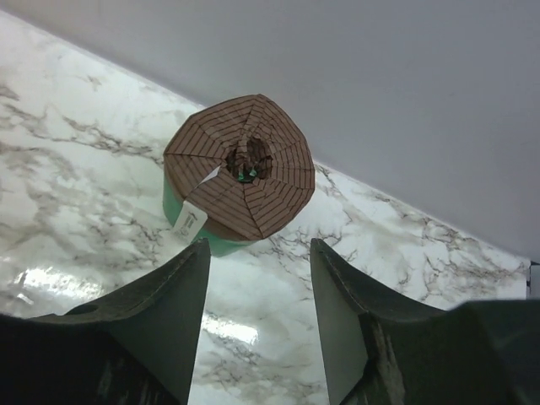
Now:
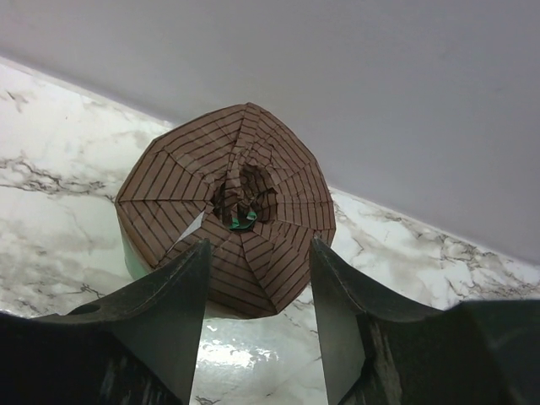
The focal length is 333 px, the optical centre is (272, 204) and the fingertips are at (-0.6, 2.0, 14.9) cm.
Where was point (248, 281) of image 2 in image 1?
[245, 214]
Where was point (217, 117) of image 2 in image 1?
[235, 103]
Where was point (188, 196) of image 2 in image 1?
[210, 154]
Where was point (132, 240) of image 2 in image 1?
[171, 179]
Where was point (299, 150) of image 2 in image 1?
[293, 131]
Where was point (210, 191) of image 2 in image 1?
[225, 152]
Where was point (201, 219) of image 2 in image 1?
[217, 171]
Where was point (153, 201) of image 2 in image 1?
[187, 155]
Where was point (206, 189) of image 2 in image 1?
[222, 151]
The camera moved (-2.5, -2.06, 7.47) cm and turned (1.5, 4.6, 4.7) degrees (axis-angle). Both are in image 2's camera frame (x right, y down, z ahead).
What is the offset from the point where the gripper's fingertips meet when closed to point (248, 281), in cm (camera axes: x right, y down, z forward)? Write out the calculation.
In image 1: (245, 214)
Lens distortion: small
Without the rotation = (245, 214) rotated by (-1.5, -4.6, -4.7) degrees = (219, 226)
Shift in y = 226 − 281 = -55 px
Pixels from centre = 226 − 204 = 22 px
Depth = (focal length × move down − pixels from centre × move ahead) ÷ shift = (333 × (-2.06) − 22 × 7.47) ÷ (-55) = (-685.98 − 164.34) ÷ (-55) = -850.32 ÷ (-55) = 15.5 cm
Right of the camera = (x − centre x) × depth ÷ focal length = (248 − 272) × 15.5 ÷ 333 = -1.1 cm
Down from the camera = (y − centre y) × depth ÷ focal length = (281 − 204) × 15.5 ÷ 333 = 3.6 cm
Offset = (right, down, depth) − fingertips = (-1.1, 3.6, 15.5) − (-0.6, 2.0, 14.9) = (-0.5, 1.6, 0.6) cm
Between the fingers? maybe
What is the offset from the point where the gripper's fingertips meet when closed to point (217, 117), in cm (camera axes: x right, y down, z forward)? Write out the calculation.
In image 1: (235, 103)
Lens distortion: small, but there's too little parallax to triangulate reliably
Depth ≈ 17.5 cm
Right of the camera = (x − centre x) × depth ÷ focal length = (217 − 272) × 17.5 ÷ 333 = -2.9 cm
Down from the camera = (y − centre y) × depth ÷ focal length = (117 − 204) × 17.5 ÷ 333 = -4.6 cm
Offset = (right, down, depth) − fingertips = (-2.9, -4.6, 17.5) − (-0.6, 2.0, 14.9) = (-2.3, -6.6, 2.6) cm
Between the fingers? no
